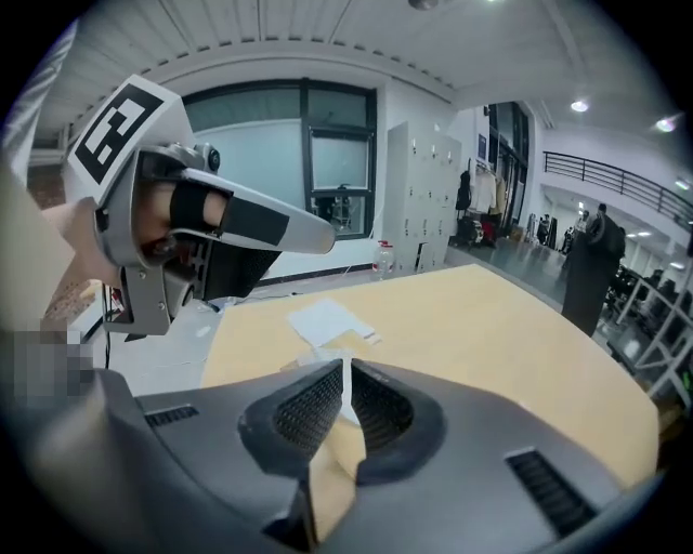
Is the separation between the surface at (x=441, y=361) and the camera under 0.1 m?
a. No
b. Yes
a. No
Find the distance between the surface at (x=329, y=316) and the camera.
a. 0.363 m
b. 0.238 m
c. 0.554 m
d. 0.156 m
a. 0.363 m
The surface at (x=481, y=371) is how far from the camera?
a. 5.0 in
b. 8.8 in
b. 8.8 in
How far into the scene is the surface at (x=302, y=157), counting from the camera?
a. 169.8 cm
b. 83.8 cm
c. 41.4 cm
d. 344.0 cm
a. 169.8 cm
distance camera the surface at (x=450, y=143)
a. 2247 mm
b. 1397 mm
b. 1397 mm
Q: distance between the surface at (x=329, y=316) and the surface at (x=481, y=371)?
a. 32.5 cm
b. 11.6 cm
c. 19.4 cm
a. 32.5 cm
